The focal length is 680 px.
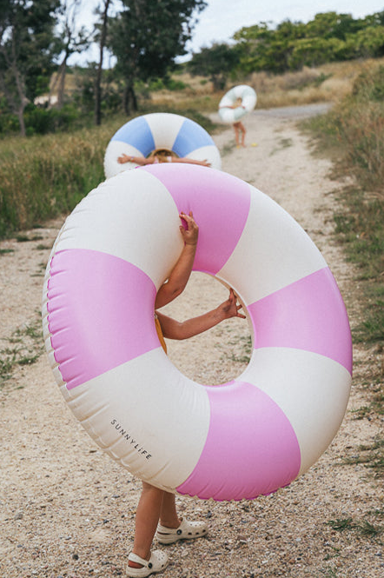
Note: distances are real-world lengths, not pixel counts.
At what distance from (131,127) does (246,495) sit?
6.02 m

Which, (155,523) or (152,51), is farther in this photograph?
(152,51)

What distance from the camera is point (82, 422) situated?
2277mm

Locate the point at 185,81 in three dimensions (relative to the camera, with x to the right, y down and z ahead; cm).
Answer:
(-47, -1509, 4889)

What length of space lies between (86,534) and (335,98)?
2097 cm

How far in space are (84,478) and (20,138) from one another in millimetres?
15747

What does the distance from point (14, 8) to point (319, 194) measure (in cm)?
1386

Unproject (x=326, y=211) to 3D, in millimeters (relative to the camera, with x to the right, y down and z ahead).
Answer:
(1765, -1018, 8893)

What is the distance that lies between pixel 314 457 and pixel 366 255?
14.7 ft

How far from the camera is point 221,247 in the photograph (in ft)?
8.67

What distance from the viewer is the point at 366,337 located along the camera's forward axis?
480 cm

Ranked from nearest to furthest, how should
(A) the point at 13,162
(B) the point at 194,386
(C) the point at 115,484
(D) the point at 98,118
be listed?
(B) the point at 194,386 < (C) the point at 115,484 < (A) the point at 13,162 < (D) the point at 98,118

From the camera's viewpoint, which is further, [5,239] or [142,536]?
[5,239]

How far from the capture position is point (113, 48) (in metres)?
22.4

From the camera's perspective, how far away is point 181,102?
32.9 m

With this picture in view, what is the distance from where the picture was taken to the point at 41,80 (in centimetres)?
2399

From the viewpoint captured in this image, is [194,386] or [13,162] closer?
[194,386]

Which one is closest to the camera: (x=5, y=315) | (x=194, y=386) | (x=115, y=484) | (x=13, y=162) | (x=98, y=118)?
(x=194, y=386)

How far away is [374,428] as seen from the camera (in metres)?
3.62

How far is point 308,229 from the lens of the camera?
8119mm

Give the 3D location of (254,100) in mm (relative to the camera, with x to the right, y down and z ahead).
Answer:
(1606, -4808, 17168)

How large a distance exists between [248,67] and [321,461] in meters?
47.2

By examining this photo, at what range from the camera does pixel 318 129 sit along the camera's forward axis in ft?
56.6
